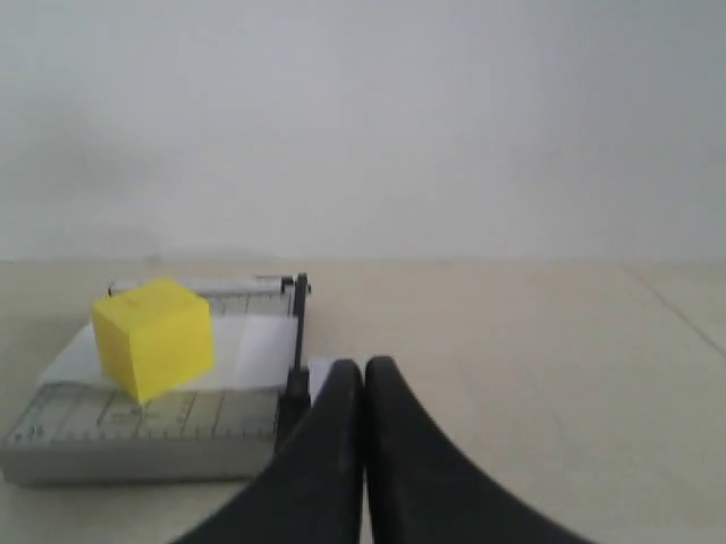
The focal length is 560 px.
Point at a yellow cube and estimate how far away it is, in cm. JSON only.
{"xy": [152, 329], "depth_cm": 37.8}
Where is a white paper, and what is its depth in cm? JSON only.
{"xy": [253, 345], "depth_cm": 45.8}
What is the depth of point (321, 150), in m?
0.64
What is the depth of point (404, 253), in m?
0.70
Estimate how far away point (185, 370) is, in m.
0.41
